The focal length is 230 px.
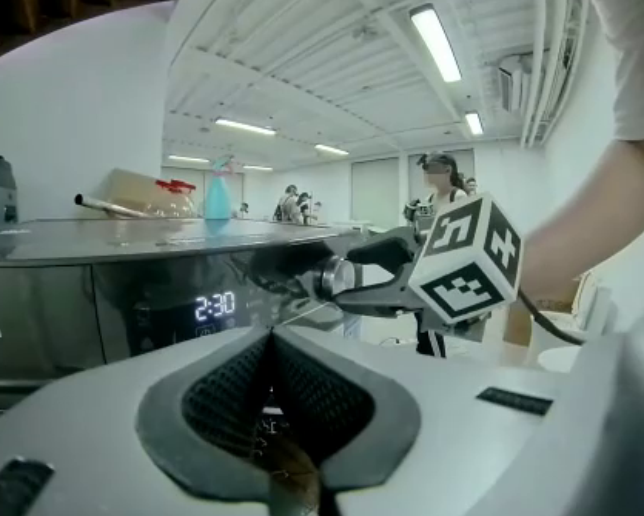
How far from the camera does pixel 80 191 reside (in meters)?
0.89

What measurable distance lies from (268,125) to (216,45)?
226.0 cm

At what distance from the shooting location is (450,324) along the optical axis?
21.5cm

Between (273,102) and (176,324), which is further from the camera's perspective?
(273,102)

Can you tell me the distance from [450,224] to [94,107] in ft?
5.95

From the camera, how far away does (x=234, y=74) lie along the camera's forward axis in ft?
6.84

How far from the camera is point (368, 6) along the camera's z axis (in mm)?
1137

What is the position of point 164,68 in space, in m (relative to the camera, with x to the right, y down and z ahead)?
(-1.199, -1.481, 1.165)

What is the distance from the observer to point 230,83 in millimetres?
2416

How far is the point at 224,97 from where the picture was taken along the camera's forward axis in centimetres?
277.9

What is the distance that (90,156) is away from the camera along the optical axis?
876 mm

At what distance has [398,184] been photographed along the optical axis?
4717 millimetres

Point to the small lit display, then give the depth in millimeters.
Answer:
(213,308), 198 millimeters

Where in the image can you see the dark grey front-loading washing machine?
[13, 313]

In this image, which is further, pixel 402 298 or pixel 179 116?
pixel 179 116

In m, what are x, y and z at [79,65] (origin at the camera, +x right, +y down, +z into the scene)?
(-1.410, -1.110, 0.594)

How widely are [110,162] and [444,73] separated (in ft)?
9.93

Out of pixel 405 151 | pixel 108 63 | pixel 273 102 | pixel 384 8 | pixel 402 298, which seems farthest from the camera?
pixel 405 151

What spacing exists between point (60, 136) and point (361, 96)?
3.70 meters
